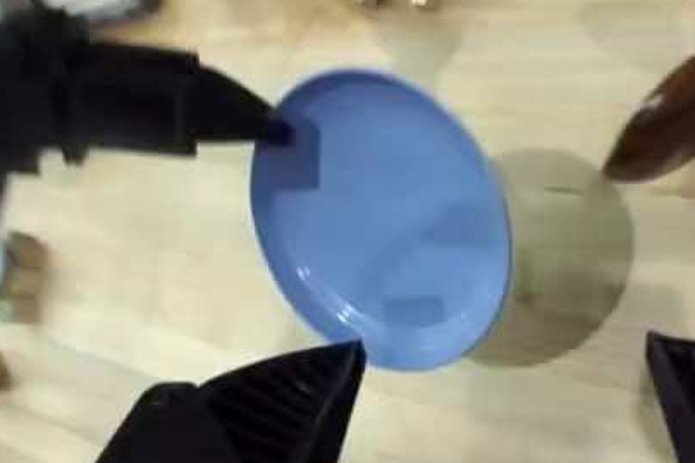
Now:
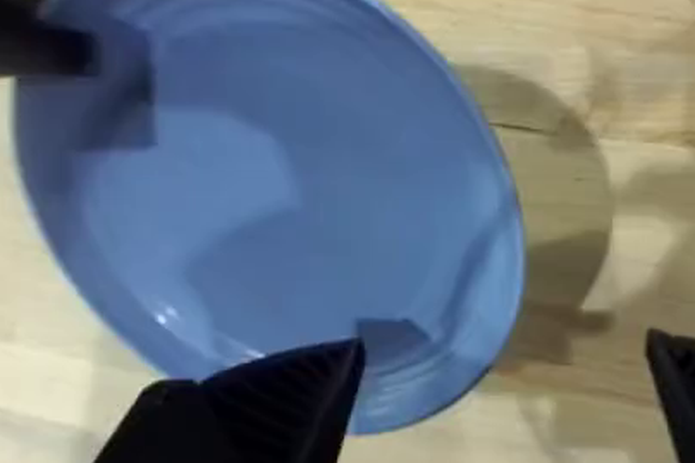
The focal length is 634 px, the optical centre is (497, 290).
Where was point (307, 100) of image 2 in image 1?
[397, 155]
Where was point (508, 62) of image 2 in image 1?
[559, 146]
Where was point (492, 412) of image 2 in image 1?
[540, 401]
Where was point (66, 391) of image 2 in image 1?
hidden
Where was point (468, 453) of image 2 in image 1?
[521, 434]
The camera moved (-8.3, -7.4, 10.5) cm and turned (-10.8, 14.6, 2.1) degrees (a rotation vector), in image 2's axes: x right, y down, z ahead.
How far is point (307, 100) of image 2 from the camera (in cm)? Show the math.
Match in image 1: (397, 155)
Lens distortion: small
With the camera's turn undone = (397, 155) rotated by (10.8, -14.6, -2.1) degrees = (199, 13)
Parallax in x = 199 − 307 = -108 px
Pixels from centre = 199 − 497 = -298 px
Depth = (focal length × move right − pixels from centre × move ahead) ÷ parallax = (634 × (-8.3) − (-298) × 10.5) ÷ (-108) = (-5262.2 − (-3129)) ÷ (-108) = -2133.2 ÷ (-108) = 19.8 cm
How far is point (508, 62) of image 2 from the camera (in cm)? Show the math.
Match in image 1: (559, 146)
Lens distortion: small
With the camera's turn undone = (559, 146) rotated by (10.8, -14.6, -2.1) degrees = (387, 11)
Parallax in x = 387 − 508 = -121 px
Pixels from centre = 387 − 497 = -110 px
Depth = (focal length × move right − pixels from centre × move ahead) ÷ parallax = (634 × (-8.3) − (-110) × 10.5) ÷ (-121) = (-5262.2 − (-1155)) ÷ (-121) = -4107.2 ÷ (-121) = 33.9 cm
